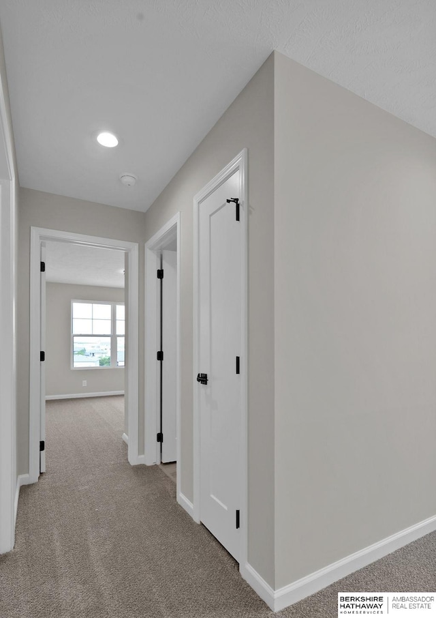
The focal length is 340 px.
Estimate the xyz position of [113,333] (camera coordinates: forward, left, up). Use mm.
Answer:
(7766, 2355, -560)

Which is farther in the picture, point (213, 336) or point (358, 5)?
point (213, 336)

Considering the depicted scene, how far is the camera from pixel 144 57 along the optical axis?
5.41 feet

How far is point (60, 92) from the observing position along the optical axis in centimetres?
188

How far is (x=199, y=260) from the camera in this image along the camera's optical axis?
7.69 ft

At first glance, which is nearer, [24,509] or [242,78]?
[242,78]

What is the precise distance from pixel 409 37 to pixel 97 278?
248 inches

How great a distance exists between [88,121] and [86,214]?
1.30 m

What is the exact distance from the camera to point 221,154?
2.08 m

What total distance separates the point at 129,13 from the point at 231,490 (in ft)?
7.60

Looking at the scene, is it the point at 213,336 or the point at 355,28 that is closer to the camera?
the point at 355,28

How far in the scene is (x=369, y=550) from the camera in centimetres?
185

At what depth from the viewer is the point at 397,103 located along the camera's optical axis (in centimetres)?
201

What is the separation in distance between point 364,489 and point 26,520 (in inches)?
87.3

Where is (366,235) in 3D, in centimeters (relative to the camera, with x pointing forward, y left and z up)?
(194, -83, 41)

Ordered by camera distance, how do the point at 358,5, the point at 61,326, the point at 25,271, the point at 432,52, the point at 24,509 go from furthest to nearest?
the point at 61,326
the point at 25,271
the point at 24,509
the point at 432,52
the point at 358,5

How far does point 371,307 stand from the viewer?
6.38ft

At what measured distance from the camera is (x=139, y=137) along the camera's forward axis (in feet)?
7.50

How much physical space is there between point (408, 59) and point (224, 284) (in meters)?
1.44

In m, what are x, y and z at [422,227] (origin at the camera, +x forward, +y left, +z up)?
(2.26, -1.34, 0.53)

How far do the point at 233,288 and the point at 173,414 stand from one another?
198cm

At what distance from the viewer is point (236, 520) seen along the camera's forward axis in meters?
1.85

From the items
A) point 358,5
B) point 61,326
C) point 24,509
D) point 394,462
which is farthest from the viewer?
point 61,326
